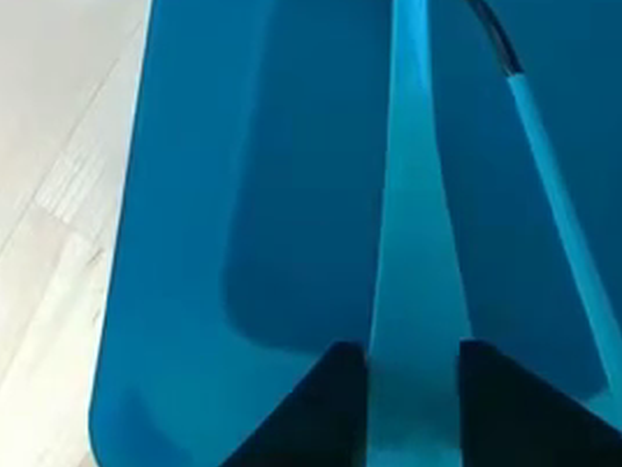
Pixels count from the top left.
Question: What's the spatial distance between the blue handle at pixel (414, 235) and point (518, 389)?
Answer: Roughly 2.9 cm.

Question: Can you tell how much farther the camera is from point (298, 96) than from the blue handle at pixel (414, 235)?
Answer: Roughly 7.3 cm.

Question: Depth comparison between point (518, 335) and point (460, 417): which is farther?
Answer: Point (518, 335).

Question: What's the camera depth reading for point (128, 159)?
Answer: Roughly 17.6 cm.

